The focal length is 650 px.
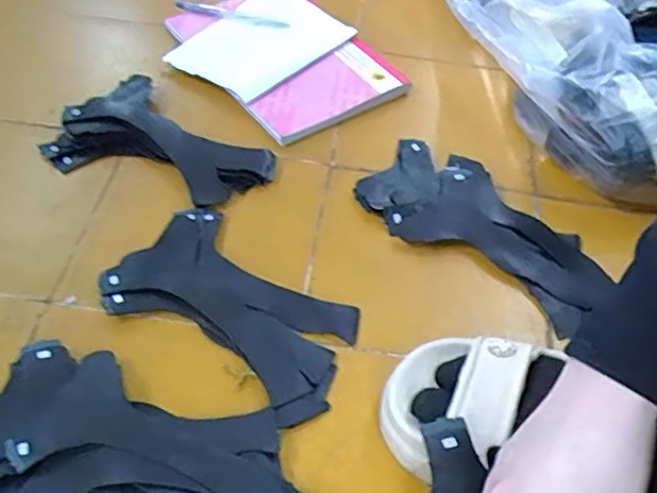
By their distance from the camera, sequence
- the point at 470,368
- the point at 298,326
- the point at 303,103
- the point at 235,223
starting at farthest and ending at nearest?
the point at 303,103
the point at 235,223
the point at 298,326
the point at 470,368

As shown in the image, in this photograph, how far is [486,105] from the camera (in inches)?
28.22

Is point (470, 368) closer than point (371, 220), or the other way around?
point (470, 368)

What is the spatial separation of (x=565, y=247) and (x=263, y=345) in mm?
278

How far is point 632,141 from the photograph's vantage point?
1.825ft

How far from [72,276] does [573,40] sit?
51.9cm

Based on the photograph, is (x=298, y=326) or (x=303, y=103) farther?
(x=303, y=103)

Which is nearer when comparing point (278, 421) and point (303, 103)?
point (278, 421)

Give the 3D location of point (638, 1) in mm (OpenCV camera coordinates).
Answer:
(354, -280, 742)

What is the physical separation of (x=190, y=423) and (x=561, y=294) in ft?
1.036

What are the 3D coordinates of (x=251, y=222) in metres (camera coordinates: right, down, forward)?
(-0.069, -0.021, 0.583)

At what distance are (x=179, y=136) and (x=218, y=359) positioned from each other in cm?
23.7

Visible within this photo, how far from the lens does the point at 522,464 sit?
0.332 meters

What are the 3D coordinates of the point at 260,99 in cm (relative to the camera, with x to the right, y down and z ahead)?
(-6.9, -15.0, 66.2)

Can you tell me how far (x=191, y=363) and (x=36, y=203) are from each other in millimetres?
227

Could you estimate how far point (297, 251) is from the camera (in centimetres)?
56.7

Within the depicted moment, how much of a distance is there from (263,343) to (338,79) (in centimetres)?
31.9

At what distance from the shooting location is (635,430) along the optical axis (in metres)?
0.304

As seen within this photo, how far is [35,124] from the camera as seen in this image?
65.2cm

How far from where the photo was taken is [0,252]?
1.835ft

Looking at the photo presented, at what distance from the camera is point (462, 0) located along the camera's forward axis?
76.2 cm

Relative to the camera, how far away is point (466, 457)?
0.402 meters

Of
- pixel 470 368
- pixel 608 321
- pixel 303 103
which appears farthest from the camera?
pixel 303 103
